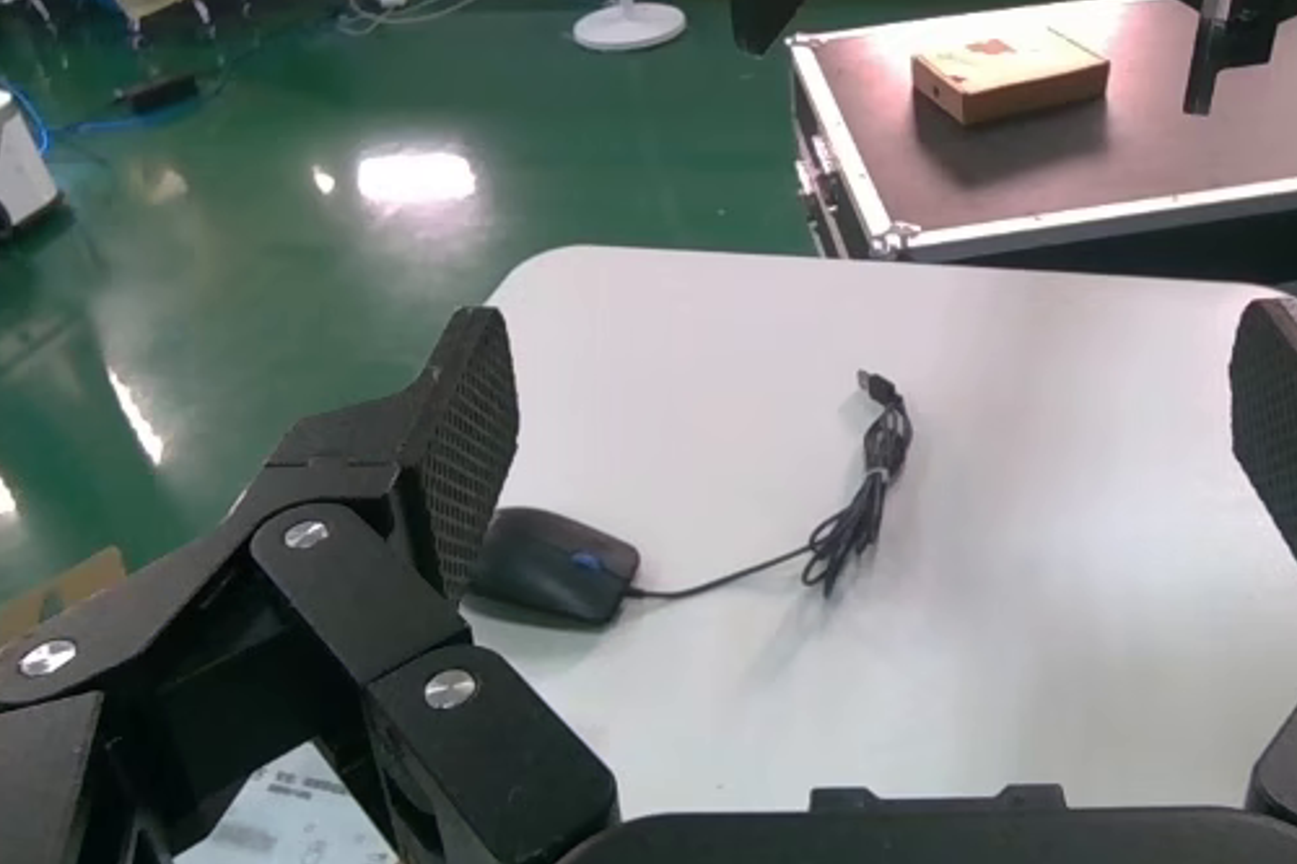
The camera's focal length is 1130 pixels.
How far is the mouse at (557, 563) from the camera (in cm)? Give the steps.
Real size ~ 5.2 cm
Edges: (542, 616), (570, 519)
Size in pixels = sqrt((570 - 542)**2 + (616 - 519)**2) = 101 px
Distance from the camera = focal length * real size / size in pixels = 1130 * 5.2 / 101 = 58.2 cm
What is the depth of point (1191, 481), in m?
0.63
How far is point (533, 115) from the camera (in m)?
3.07
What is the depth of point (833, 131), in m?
1.59
